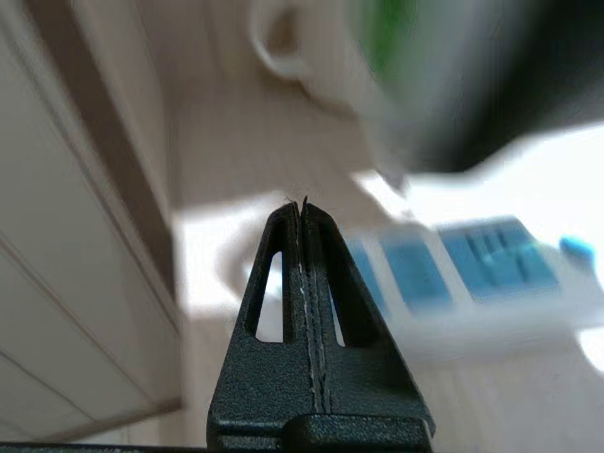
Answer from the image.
Question: What's the depth to the point at column 147, row 384?
Answer: About 783 mm

Question: The point at column 569, row 214 — depth?
Answer: About 244 mm

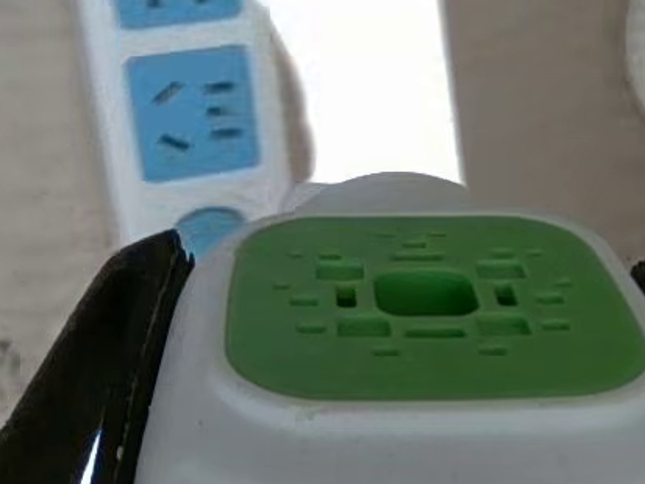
Question: What's the depth to the point at column 158, row 462?
Answer: About 78 mm

Question: The point at column 52, row 242 — depth?
Answer: About 308 mm

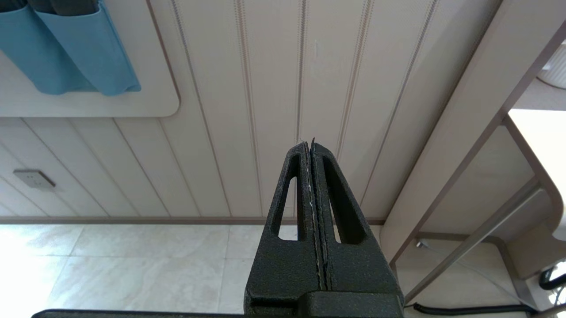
Question: What's the depth to the point at column 186, row 51?
Answer: About 620 mm

Question: The point at column 226, row 98 — depth?
Answer: About 715 mm

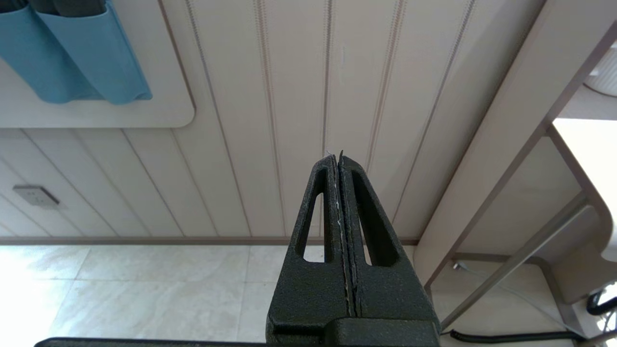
Question: What's the depth to the point at column 529, row 276?
Answer: About 1095 mm

Question: The point at column 431, row 172 — depth?
Answer: About 873 mm

